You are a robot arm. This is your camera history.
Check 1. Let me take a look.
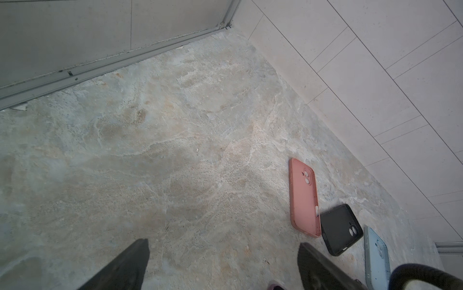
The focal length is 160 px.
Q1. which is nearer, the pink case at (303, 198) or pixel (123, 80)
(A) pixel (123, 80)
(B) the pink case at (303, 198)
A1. A

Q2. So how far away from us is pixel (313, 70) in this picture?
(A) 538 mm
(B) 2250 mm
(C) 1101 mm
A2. A

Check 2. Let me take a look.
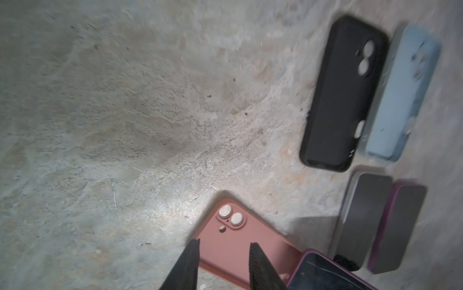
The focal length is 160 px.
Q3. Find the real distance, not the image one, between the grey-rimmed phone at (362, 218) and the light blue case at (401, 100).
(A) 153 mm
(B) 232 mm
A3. A

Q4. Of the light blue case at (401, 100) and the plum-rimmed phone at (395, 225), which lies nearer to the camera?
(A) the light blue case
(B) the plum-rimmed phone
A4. A

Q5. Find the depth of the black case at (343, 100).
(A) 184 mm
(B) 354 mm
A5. A

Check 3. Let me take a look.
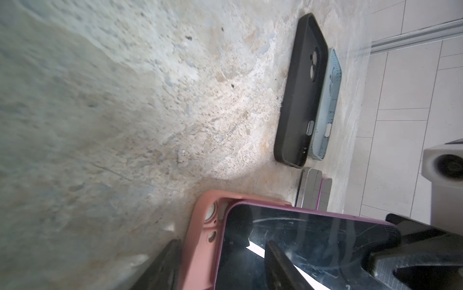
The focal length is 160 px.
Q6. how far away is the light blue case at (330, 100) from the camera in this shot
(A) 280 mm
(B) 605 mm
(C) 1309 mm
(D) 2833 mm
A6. A

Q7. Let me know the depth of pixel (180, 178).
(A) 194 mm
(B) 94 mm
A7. B

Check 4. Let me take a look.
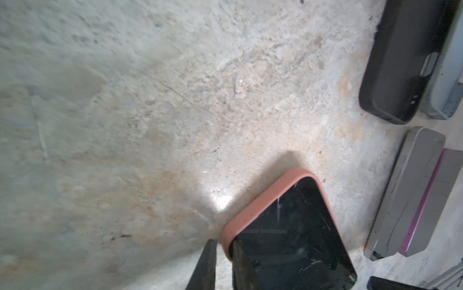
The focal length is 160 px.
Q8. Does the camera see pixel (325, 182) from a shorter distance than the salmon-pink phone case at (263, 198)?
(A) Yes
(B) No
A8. B

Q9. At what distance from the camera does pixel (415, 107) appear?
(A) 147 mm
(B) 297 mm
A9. A

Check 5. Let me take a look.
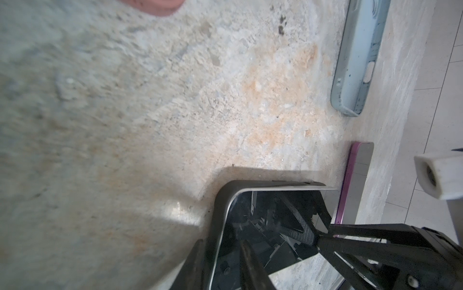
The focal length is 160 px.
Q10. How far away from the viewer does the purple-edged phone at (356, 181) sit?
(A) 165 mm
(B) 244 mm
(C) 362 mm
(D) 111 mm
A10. B

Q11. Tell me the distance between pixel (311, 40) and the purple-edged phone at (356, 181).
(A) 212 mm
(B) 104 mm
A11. A

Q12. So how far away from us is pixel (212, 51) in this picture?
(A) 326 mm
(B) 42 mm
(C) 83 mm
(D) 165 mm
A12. C

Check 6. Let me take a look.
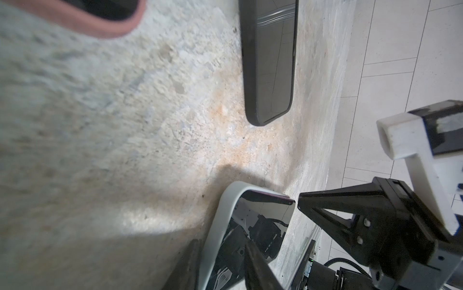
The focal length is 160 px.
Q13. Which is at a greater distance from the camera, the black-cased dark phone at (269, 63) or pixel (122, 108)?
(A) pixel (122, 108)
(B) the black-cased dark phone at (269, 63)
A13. B

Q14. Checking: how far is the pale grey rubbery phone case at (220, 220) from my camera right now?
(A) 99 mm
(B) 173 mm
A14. A

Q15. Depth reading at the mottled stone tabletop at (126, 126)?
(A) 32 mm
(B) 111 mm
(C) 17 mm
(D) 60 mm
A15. D

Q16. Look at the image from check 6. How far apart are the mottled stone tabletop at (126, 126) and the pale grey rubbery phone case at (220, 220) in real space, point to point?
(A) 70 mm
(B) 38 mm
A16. A

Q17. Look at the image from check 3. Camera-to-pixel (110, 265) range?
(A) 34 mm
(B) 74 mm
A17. B

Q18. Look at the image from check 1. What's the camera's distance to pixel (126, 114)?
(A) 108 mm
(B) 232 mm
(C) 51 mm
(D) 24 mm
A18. B

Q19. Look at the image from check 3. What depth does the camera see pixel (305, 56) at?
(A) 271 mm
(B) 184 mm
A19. B

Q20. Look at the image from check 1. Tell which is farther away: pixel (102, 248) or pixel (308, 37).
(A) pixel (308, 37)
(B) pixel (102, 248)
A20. A

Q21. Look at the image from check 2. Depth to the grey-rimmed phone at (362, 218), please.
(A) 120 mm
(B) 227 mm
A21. B

